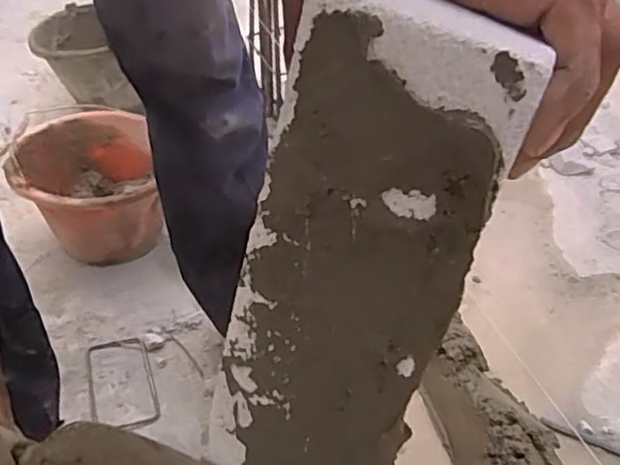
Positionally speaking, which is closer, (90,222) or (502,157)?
(502,157)

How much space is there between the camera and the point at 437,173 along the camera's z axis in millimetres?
190

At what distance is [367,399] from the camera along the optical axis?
9.17 inches

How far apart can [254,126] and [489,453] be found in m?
0.454

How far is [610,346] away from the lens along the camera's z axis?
2.931 feet

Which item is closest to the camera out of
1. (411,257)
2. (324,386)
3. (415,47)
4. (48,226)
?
(415,47)

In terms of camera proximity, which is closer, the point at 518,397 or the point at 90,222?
the point at 518,397

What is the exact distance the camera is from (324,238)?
21.4 cm

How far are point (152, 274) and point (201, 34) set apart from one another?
0.514 meters

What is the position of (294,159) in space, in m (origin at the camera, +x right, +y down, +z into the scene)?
(-0.005, -0.023, 0.206)

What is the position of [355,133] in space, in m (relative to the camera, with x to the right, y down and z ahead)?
(0.014, -0.030, 0.194)

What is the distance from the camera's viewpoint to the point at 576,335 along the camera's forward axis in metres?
0.920

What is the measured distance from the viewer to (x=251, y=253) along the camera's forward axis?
226 millimetres

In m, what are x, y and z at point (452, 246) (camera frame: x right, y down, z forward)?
(0.046, 0.005, 0.198)

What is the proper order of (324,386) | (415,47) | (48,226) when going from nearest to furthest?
1. (415,47)
2. (324,386)
3. (48,226)

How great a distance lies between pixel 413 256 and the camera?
7.99 inches

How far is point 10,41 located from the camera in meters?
1.732

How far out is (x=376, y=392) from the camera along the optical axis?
230 mm

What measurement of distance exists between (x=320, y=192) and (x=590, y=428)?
0.729m

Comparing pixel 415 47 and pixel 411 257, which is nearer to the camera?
pixel 415 47

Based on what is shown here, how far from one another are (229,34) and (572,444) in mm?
631

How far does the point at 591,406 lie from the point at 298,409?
2.312 feet

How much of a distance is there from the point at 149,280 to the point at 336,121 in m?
0.816
